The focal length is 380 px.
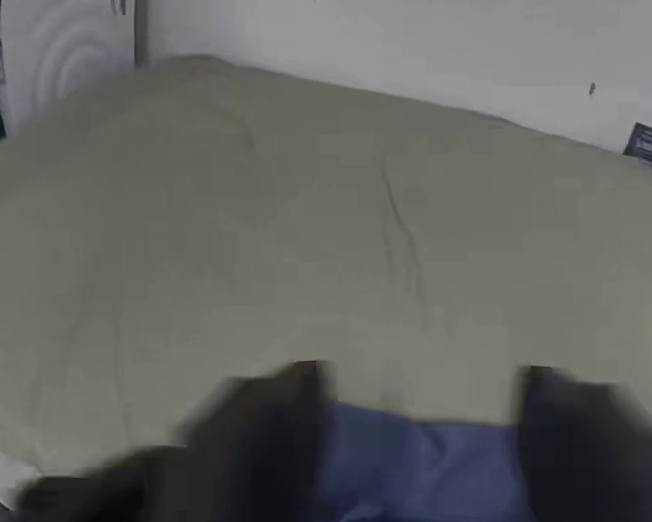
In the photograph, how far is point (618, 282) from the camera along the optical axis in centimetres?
47.0

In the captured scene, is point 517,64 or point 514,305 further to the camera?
point 517,64

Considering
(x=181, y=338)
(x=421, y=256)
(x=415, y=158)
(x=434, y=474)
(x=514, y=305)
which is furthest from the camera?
(x=415, y=158)

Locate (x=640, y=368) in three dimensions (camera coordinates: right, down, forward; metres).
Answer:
(0.375, 0.152, 0.352)

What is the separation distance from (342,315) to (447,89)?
0.962m

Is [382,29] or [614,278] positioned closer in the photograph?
[614,278]

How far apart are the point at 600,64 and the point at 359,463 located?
1.293 meters

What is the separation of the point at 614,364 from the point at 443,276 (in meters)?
0.247

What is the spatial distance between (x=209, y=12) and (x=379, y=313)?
120.4 cm

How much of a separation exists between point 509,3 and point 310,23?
2.054ft

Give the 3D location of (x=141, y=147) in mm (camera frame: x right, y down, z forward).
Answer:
(-346, -190, 638)

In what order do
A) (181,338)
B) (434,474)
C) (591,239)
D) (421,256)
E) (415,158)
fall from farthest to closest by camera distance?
(415,158), (591,239), (421,256), (181,338), (434,474)

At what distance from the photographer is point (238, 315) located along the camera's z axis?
0.403 metres

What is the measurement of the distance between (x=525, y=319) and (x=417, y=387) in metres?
0.173

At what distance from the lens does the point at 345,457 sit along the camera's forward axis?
0.297 meters

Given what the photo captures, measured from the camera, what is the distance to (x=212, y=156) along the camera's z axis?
63.7 centimetres

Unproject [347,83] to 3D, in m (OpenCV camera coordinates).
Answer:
(0.052, -0.567, 1.143)

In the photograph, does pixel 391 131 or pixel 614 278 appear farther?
pixel 391 131

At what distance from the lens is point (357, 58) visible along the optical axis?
108.4 centimetres

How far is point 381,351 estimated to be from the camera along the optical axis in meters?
0.380

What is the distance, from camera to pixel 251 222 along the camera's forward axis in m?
0.514

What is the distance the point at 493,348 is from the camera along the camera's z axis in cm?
38.4

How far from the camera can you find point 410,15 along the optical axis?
96.1 cm
